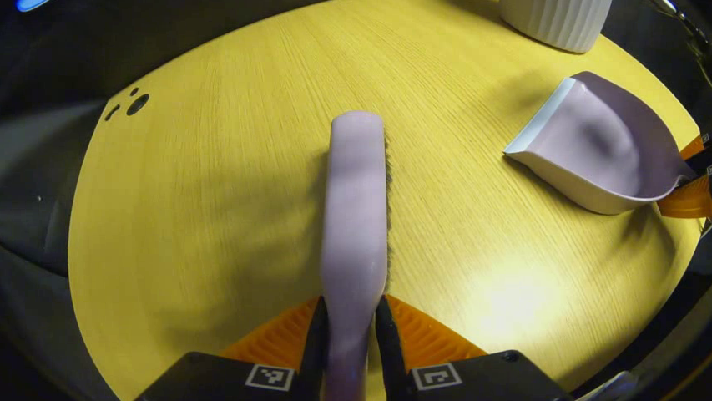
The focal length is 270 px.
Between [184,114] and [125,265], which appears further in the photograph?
[184,114]

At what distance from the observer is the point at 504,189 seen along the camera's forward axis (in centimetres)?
18.4

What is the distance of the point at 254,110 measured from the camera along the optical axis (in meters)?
0.248

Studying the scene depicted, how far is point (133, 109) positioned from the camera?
0.298 m

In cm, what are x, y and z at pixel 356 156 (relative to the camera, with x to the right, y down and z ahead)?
(0.0, -2.8, 14.8)

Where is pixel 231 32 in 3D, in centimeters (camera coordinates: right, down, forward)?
(-22.4, -34.2, 35.2)

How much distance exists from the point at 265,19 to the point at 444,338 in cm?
53.9

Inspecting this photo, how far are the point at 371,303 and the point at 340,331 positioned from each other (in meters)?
0.022

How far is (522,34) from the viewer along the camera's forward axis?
271 millimetres

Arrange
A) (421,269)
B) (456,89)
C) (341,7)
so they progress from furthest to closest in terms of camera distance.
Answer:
(341,7), (456,89), (421,269)

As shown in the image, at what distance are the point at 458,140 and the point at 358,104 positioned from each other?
0.099 meters

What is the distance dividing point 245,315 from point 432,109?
24.8cm

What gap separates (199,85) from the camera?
11.30 inches

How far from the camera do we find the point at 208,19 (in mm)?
305

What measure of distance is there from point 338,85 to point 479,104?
14.3cm

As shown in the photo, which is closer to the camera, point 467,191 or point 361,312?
point 361,312

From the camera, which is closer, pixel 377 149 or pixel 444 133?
pixel 377 149

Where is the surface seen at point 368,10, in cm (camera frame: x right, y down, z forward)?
(2.4, -34.0, 32.2)

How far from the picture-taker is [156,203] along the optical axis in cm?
21.6

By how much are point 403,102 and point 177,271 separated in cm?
26.7

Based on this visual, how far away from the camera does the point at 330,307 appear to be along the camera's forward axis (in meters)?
0.124

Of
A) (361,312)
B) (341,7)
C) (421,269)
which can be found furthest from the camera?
(341,7)

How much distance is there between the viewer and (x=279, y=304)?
169mm
